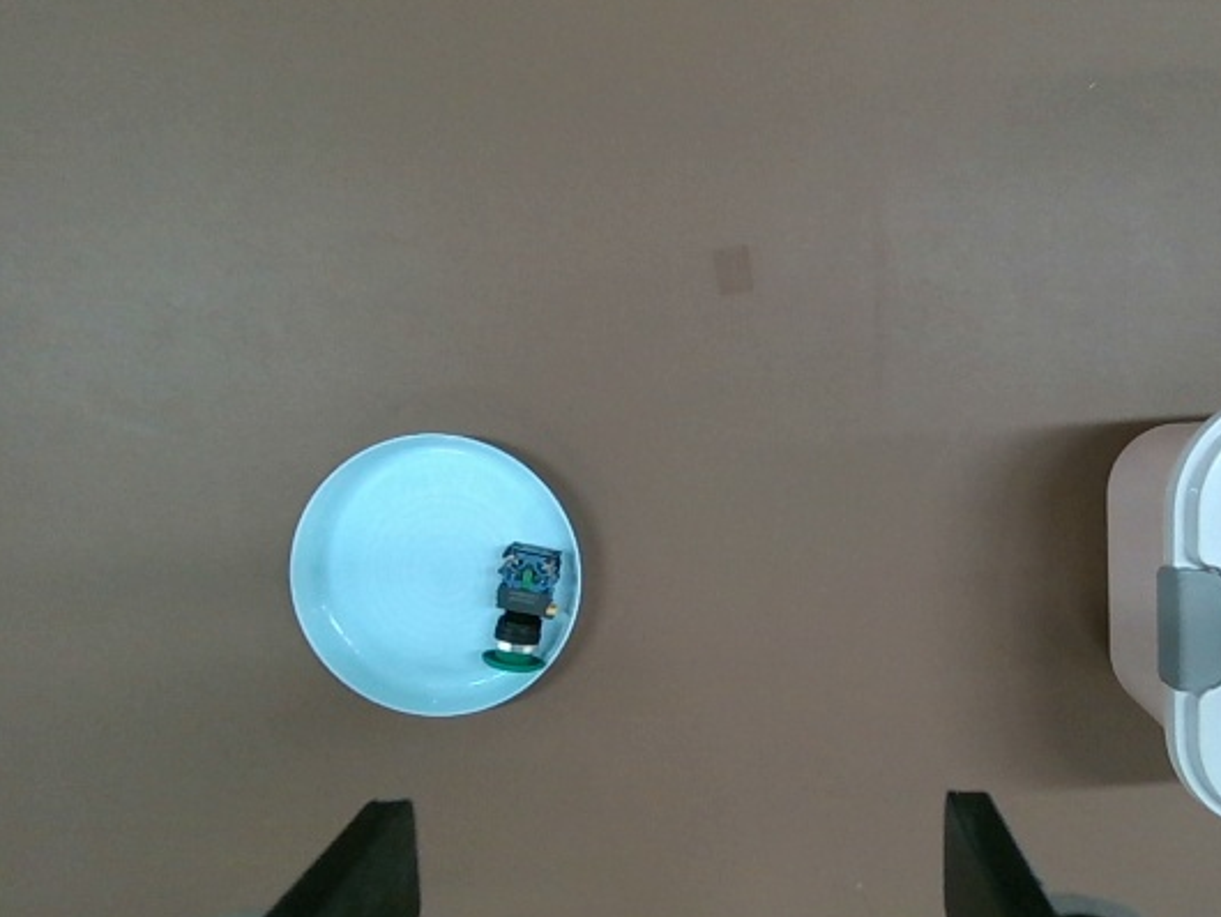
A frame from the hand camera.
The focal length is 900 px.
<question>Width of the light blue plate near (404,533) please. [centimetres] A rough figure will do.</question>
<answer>18</answer>
